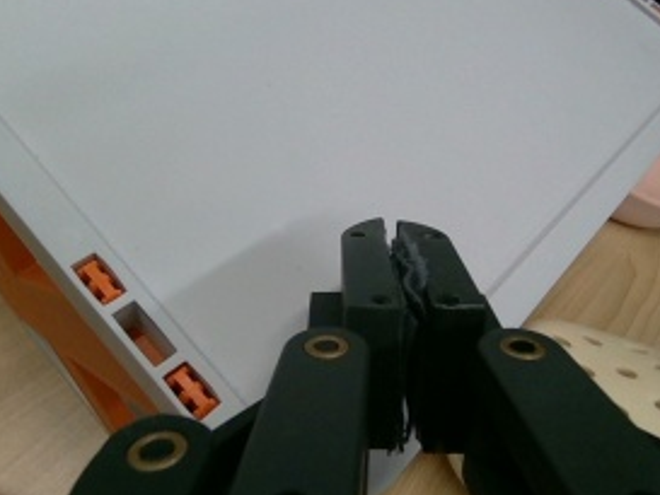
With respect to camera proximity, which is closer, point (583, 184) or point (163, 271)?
point (163, 271)

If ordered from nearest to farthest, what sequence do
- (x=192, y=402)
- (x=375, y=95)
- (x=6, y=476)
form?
(x=192, y=402) < (x=375, y=95) < (x=6, y=476)

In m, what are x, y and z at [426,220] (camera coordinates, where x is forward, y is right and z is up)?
(0.125, 0.023, 0.006)

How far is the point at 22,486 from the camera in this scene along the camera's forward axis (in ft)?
0.714

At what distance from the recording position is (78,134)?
11.1 cm

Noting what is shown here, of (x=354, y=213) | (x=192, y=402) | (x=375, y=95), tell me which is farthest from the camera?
(x=375, y=95)

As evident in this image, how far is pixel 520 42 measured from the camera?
0.176 meters

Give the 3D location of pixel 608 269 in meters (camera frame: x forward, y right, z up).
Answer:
(0.377, 0.202, -0.016)

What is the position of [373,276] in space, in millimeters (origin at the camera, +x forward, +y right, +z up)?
(83, 7, -5)

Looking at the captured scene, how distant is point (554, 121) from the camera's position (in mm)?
158

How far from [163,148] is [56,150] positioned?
0.021m

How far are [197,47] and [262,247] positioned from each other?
5.9 centimetres

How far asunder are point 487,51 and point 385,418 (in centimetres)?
13.2

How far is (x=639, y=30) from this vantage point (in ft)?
0.667

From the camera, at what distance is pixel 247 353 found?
0.097 meters

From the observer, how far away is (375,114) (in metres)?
0.139

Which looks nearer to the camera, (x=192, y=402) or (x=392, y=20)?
(x=192, y=402)

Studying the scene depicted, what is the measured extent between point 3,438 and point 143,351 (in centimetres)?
18.0

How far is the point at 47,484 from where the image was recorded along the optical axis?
0.724ft

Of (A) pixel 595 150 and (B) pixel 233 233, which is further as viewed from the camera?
(A) pixel 595 150

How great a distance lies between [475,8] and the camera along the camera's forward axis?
0.178 meters

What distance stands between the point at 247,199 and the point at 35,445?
18.4 cm
